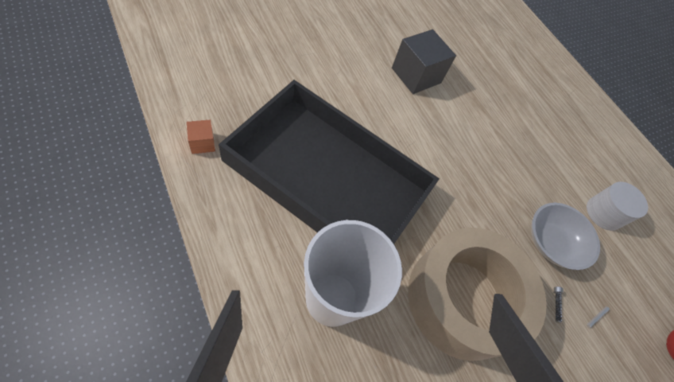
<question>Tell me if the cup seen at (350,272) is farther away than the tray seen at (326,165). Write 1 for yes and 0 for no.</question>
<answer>0</answer>
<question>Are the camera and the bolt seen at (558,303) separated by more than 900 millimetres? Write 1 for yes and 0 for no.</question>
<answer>0</answer>
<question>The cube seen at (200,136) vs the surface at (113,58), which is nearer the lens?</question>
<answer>The cube seen at (200,136).</answer>
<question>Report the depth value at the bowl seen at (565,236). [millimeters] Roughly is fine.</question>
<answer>454 millimetres.</answer>
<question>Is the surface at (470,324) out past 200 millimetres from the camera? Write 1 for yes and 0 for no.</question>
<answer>1</answer>
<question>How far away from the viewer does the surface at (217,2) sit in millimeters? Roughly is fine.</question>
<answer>546 millimetres.</answer>
